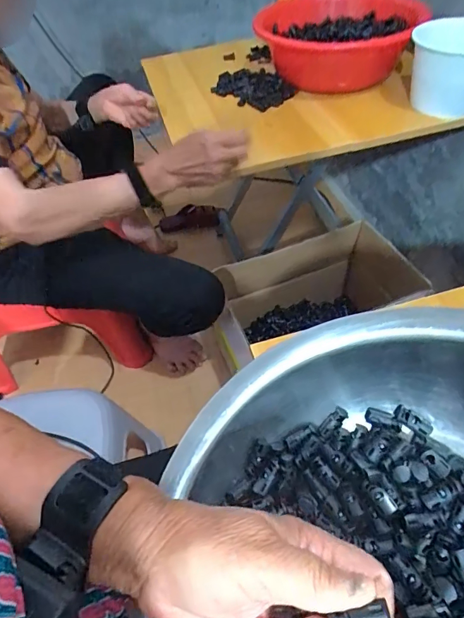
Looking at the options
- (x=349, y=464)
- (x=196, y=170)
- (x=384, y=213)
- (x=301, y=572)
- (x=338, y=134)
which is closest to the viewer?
(x=301, y=572)

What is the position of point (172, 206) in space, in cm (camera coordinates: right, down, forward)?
(-19.2, -33.5, 127.8)

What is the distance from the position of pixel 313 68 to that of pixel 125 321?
641mm

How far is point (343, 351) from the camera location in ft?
0.96

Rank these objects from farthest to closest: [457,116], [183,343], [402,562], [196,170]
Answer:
[183,343] > [457,116] > [196,170] > [402,562]

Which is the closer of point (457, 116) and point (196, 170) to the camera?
point (196, 170)

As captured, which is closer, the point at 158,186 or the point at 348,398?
the point at 348,398

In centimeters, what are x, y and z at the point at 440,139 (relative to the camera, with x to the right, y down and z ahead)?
(47.9, -39.0, 90.8)

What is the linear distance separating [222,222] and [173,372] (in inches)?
22.57

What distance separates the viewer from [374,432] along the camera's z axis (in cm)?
32.4

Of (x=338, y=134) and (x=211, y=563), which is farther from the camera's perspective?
(x=338, y=134)

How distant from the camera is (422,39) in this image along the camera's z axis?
2.333 feet

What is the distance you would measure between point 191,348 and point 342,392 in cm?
74.0

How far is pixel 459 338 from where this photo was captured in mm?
259

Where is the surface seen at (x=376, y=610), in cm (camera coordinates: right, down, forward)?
(6.6, 13.8, 18.4)

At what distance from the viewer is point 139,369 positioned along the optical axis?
1.02 meters

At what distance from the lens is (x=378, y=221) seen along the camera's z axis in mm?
1223

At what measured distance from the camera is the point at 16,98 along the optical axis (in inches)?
25.35

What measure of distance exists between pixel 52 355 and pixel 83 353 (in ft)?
0.26

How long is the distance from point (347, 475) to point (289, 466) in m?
0.04

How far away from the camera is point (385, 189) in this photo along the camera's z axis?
1145 mm

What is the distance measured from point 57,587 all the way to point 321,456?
0.20 meters

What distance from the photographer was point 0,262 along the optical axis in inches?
26.60
